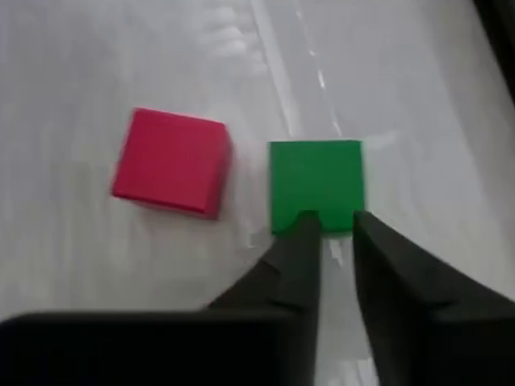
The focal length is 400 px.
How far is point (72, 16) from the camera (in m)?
0.175
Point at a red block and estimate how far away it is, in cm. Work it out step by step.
Pixel: (175, 160)
Edge pixels: (164, 207), (184, 116)
Apparent size = sqrt((184 - 164)^2 + (207 - 116)^2) = 93 px
True size: about 3.1 cm
Distance = focal length * true size / apparent size = 400 * 3.1 / 93 = 13.3 cm
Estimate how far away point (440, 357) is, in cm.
5.4
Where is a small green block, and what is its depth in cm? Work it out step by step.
Pixel: (316, 176)
Edge pixels: (271, 187), (363, 185)
Apparent size = sqrt((363 - 271)^2 + (187 - 185)^2) = 92 px
True size: about 3.0 cm
Distance = focal length * true size / apparent size = 400 * 3.0 / 92 = 13.0 cm
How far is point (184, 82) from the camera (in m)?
0.169
